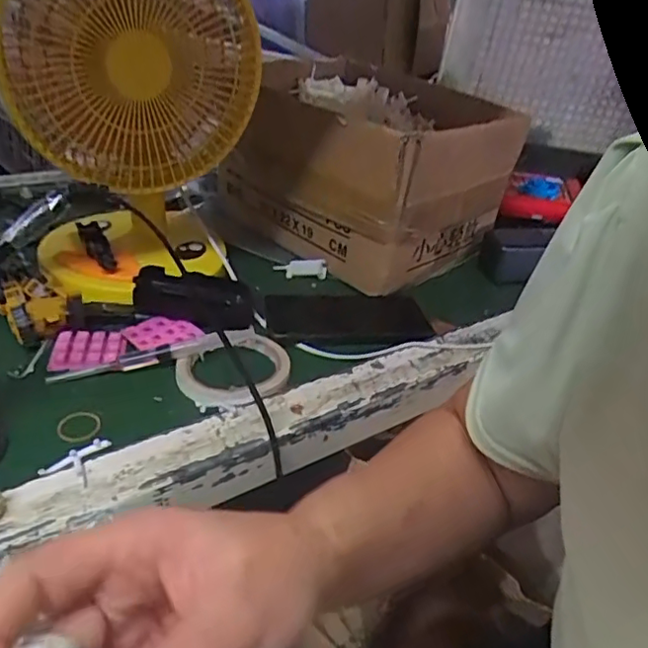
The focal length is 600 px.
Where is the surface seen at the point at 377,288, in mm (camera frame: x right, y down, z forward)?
(58, -38, 647)

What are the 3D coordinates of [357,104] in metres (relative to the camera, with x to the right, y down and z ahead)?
(0.042, -0.279, 0.761)

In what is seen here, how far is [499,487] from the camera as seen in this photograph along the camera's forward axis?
1.262ft

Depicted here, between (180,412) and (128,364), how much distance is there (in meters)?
0.071

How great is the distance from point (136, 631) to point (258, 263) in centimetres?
50.9

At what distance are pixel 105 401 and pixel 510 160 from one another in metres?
0.515

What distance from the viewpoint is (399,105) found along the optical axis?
0.780 metres

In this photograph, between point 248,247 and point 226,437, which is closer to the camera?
point 226,437

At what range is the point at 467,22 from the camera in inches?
45.90

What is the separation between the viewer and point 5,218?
2.377 ft

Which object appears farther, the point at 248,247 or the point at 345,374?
the point at 248,247

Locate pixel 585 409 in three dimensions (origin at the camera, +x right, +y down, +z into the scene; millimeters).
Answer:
(118, 38, 270)

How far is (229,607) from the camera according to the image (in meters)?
0.201

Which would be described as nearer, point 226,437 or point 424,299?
point 226,437

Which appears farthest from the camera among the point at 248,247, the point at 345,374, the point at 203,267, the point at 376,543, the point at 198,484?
the point at 248,247

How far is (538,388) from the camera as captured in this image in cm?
30.6

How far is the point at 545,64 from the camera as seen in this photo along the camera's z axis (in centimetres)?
113.9

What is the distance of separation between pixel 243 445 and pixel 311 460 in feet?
0.241

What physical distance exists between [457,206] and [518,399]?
38.8 cm

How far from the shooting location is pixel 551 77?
1.151 meters

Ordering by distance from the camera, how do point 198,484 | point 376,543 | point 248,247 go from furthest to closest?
point 248,247
point 198,484
point 376,543

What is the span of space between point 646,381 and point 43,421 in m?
0.411

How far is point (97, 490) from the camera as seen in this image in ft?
1.283
